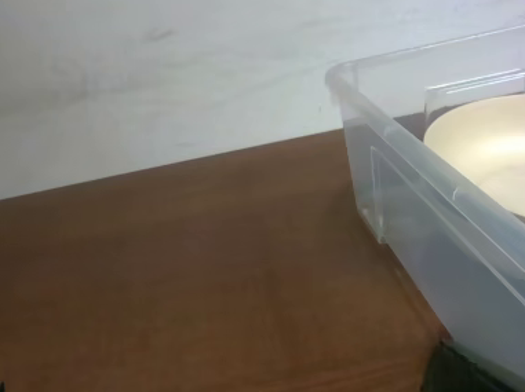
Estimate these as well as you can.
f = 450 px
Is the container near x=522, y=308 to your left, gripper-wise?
No.
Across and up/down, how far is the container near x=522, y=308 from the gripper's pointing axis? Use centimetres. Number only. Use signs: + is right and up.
[12.9, -4.7]
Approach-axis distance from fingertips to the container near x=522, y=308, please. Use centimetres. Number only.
7.8
